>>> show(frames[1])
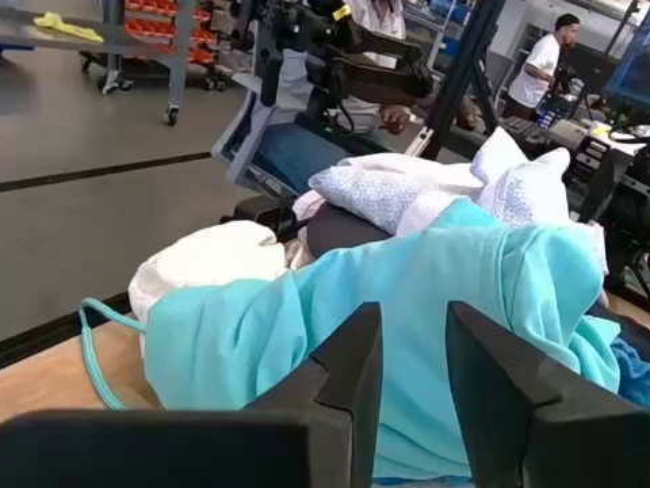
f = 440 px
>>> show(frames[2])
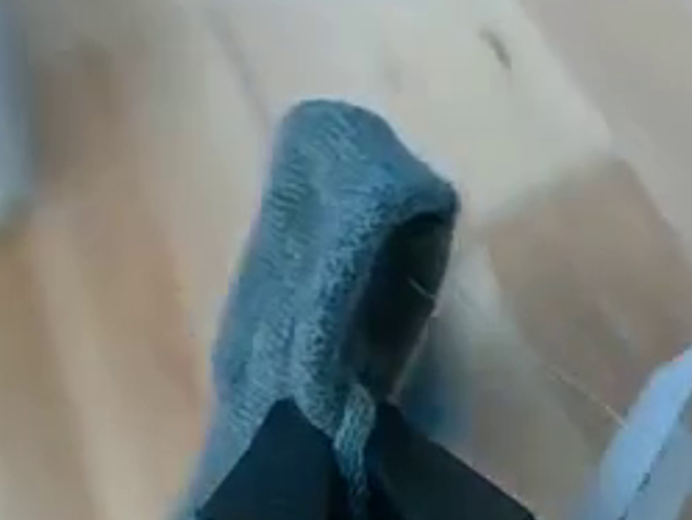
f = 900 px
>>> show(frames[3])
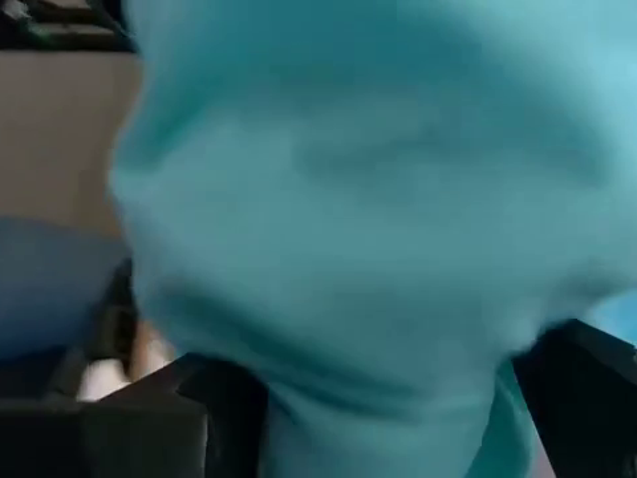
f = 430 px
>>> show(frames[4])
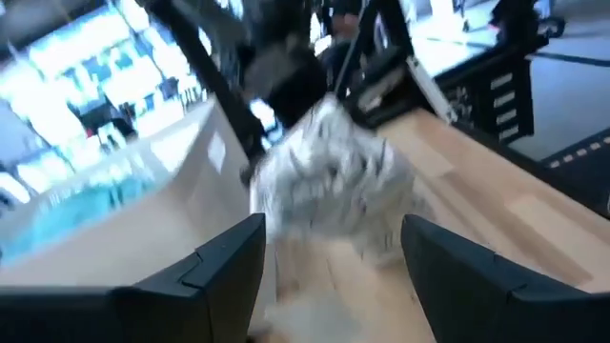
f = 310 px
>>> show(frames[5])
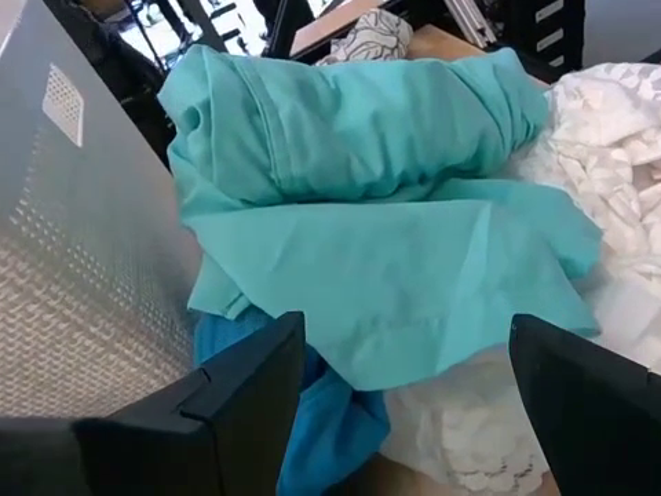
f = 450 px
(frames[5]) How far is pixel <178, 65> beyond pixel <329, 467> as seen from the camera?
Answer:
1.9 inches.
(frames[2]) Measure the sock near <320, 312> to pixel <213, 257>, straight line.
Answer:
6.9 inches.
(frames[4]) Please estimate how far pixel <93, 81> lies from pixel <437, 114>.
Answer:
184.8 inches.
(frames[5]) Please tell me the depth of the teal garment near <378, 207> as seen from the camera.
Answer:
8.2 inches.
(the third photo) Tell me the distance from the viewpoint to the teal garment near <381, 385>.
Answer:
2.9 inches.
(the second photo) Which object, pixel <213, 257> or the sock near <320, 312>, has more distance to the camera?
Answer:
Pixel <213, 257>.
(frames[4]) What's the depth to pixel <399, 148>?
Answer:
21.6 inches.
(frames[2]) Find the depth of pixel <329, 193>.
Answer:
4.7 inches.
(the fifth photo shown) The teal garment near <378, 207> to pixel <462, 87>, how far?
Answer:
4.5 inches.
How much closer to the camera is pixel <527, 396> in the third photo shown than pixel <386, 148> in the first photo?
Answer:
30.0 inches.
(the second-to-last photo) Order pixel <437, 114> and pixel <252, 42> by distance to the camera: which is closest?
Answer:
Pixel <252, 42>.
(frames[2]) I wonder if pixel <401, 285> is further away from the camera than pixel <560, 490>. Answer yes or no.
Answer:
No.
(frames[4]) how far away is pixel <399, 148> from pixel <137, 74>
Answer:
174.8 inches.
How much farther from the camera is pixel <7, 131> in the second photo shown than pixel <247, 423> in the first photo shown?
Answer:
10.5 inches.
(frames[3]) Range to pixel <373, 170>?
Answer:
2.6 inches.
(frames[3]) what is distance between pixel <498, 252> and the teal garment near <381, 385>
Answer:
1.2 inches.
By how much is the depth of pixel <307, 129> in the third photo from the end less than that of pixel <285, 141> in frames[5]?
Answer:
6.0 inches.
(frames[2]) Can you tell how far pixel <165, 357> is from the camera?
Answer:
10.6 inches.
